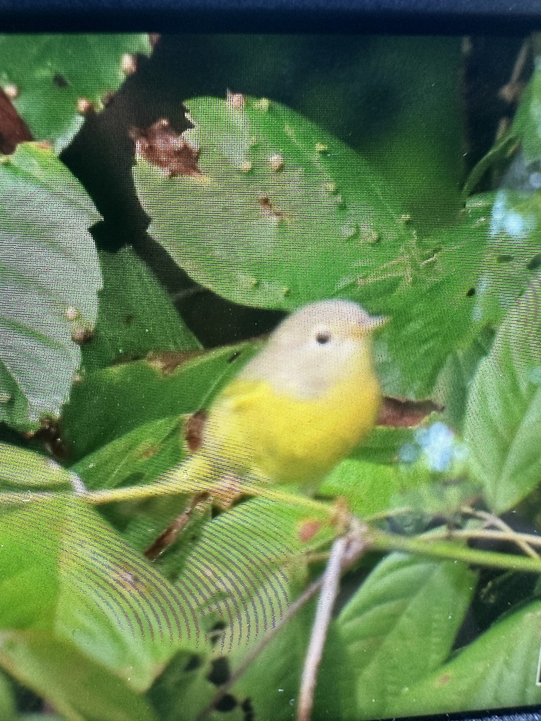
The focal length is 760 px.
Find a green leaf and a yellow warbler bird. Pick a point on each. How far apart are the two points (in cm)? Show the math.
Green leaf: pixel (273, 208), depth ≈ 24.2 cm
Yellow warbler bird: pixel (296, 401), depth ≈ 24.8 cm
Gap in the image plane ≈ 6.2 cm
Depth gap = 24.8 - 24.2 = 0.6 cm
Total distance = sqrt(gap in the image plane^2 + depth gap^2) = sqrt(6.2^2 + 0.6^2) = 6.2 cm
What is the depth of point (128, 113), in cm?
23.5
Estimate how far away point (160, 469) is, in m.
0.250
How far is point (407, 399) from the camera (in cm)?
25.5
